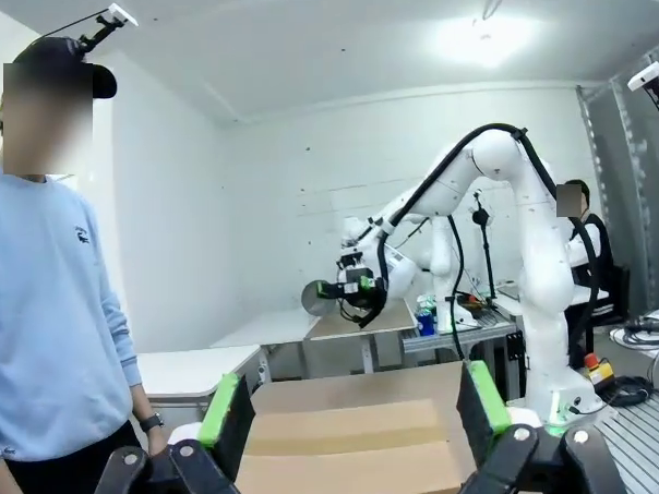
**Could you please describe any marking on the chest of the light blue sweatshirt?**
There is a small dark logo on the chest.

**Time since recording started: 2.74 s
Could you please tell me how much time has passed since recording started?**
2.74 seconds

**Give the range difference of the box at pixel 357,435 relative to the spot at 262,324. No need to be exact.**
-2.3 meters

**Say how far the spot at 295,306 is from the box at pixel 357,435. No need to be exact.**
2.8 meters

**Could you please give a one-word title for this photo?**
Robotics

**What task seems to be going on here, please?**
A gripper seems to be positioned over a cardboard surface, perhaps to handle something there, while a person stands nearby.

